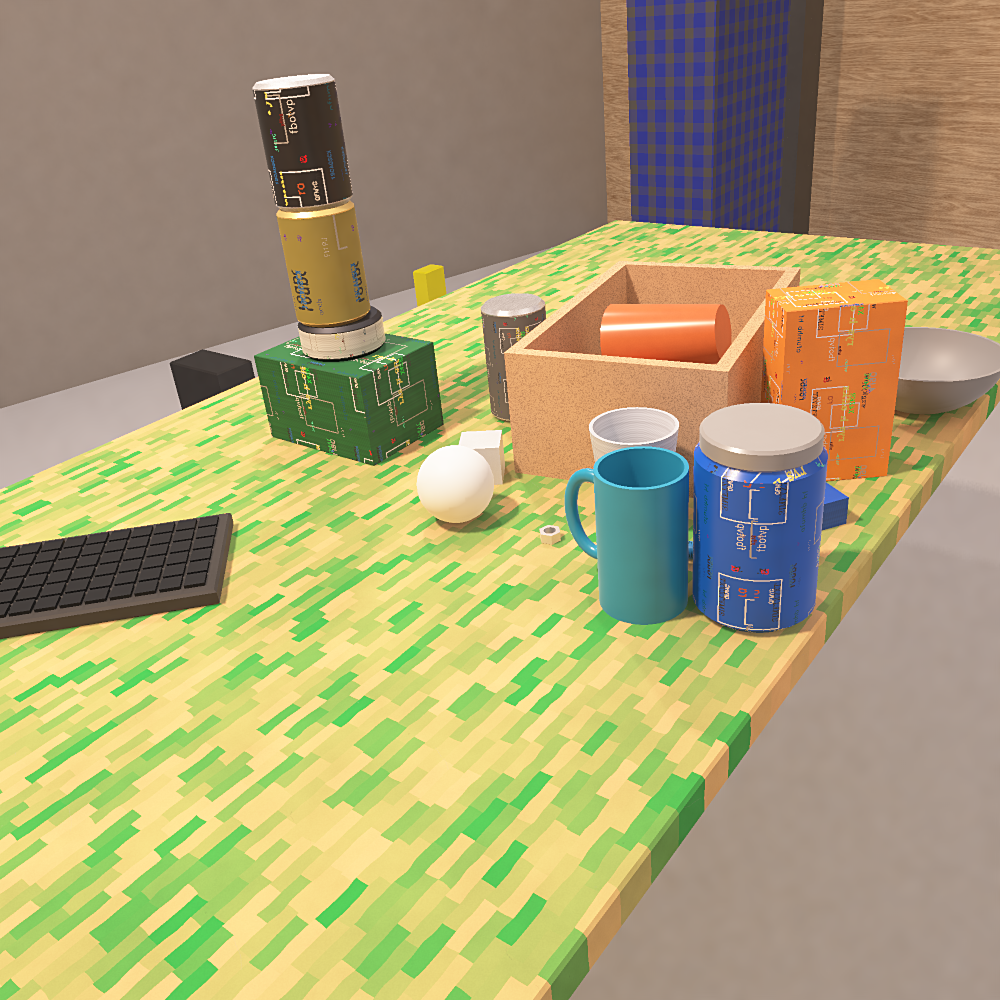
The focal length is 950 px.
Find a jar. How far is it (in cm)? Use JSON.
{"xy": [758, 515], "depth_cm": 60.7}
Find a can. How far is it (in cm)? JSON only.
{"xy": [303, 142], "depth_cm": 84.8}
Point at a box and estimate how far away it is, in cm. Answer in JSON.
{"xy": [352, 398], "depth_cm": 91.6}
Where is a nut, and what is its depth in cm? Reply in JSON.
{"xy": [550, 534], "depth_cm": 78.1}
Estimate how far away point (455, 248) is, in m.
4.543
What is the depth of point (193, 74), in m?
3.565
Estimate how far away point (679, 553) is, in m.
0.659
